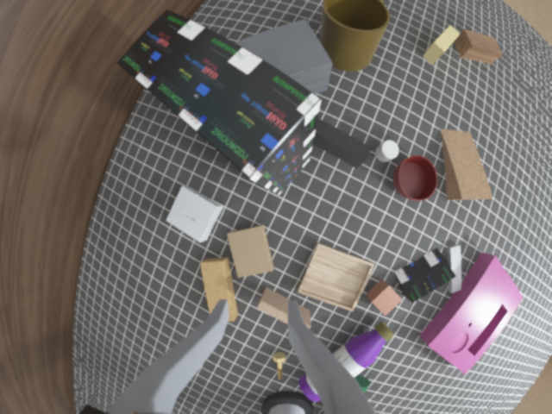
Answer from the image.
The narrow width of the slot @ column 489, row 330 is 3.2 centimeters.
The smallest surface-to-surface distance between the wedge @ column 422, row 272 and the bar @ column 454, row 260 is 0.9 centimeters.
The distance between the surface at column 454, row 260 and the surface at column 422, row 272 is 6.1 centimeters.
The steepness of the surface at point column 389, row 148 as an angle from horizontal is 0 deg.
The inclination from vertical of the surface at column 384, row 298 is 89 deg.
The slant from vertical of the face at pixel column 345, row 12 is 0 deg.
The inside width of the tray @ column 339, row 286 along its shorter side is 6.5 centimeters.
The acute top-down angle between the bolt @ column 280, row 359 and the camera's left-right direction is 88 deg.
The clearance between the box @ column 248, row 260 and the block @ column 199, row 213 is 2.6 centimeters.
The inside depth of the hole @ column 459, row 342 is 0.4 centimeters.
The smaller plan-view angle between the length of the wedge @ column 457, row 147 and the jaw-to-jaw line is 89 deg.
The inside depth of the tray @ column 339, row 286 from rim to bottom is 0.9 centimeters.
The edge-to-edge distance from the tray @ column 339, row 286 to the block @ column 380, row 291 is 1.2 centimeters.
